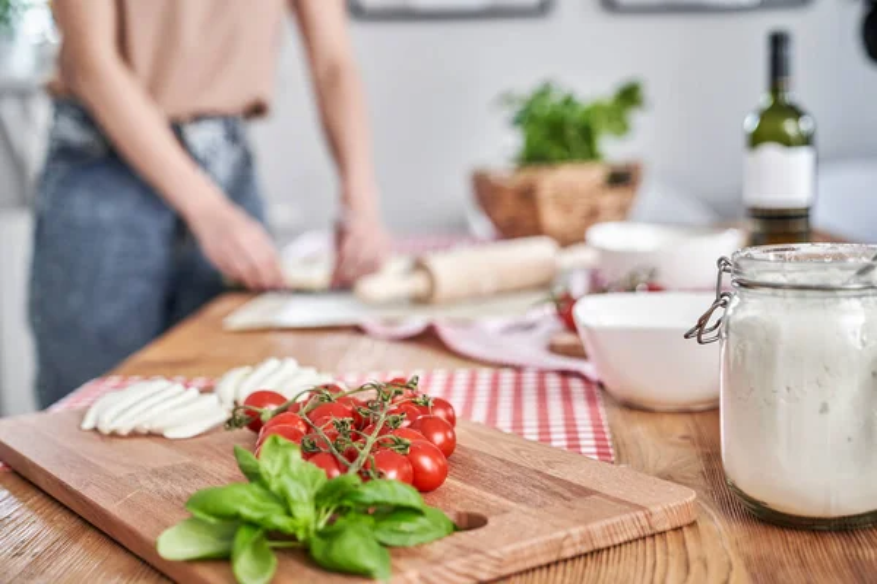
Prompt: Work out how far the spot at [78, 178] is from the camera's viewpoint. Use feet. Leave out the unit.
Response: 7.1

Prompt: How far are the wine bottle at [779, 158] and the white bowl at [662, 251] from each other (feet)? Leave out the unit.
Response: 0.7

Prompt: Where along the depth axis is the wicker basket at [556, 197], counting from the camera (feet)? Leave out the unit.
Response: 8.2

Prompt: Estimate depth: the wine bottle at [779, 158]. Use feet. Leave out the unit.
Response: 6.4

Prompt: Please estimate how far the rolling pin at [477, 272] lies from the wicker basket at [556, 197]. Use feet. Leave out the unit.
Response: 1.1

